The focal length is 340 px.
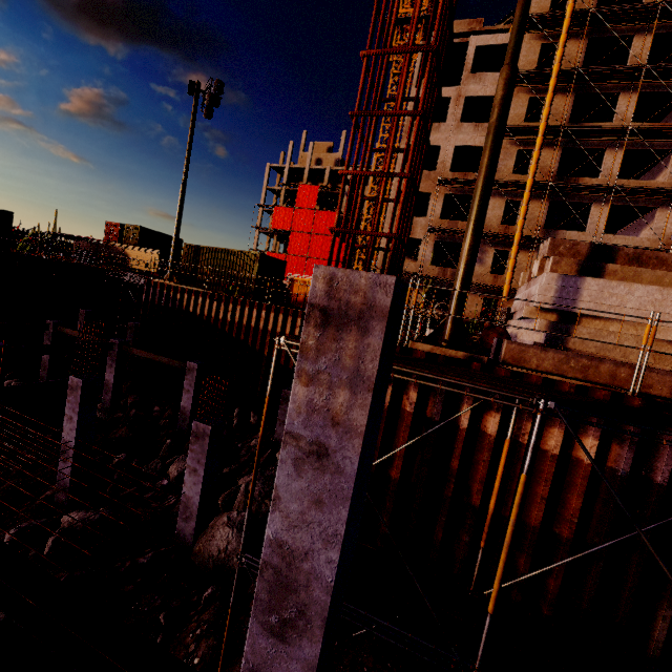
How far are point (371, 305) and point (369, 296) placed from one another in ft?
0.19

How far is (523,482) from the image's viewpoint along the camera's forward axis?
4484 millimetres

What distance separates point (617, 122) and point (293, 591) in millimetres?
35295

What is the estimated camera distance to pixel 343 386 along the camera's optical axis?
235cm

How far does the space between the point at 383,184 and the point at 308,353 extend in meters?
1.29

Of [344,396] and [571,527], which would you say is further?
[571,527]

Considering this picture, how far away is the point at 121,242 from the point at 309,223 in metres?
28.5

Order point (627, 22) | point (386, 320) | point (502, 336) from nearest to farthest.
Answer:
1. point (386, 320)
2. point (502, 336)
3. point (627, 22)

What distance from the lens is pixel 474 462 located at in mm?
6328

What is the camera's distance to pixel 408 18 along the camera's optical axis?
128 ft

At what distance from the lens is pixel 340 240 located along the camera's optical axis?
8.40ft

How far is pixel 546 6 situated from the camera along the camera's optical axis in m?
26.0

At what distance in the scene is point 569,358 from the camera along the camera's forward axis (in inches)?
271

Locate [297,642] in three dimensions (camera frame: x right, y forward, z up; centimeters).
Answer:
(-29, 252, -229)

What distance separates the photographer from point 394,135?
2.27m

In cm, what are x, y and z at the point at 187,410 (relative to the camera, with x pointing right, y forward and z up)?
(-684, 1546, -341)

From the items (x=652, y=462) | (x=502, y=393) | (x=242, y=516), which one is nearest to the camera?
(x=502, y=393)

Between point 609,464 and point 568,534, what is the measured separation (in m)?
1.39

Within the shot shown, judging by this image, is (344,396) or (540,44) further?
(540,44)

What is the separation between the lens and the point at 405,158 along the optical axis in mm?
2678

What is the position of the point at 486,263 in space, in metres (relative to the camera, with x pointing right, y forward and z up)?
(12.47, 27.81, 6.04)

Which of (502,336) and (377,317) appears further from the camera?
(502,336)

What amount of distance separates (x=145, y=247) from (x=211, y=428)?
3665 cm
